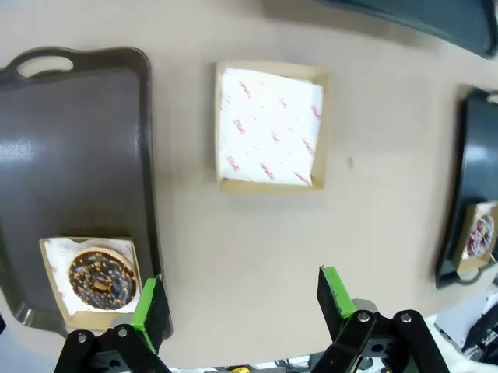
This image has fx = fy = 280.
Q1. Give an estimate of the distance between the boxed chocolate donut seen at [102, 277] and the empty paper-lined box seen at [270, 127]. (in cm)
A1. 27.7

Q2. How far does the camera sit from the empty paper-lined box? (in cm)
A2. 33.2

Q3. From this photo, how wide is the empty paper-lined box? (in cm)
A3. 13.9

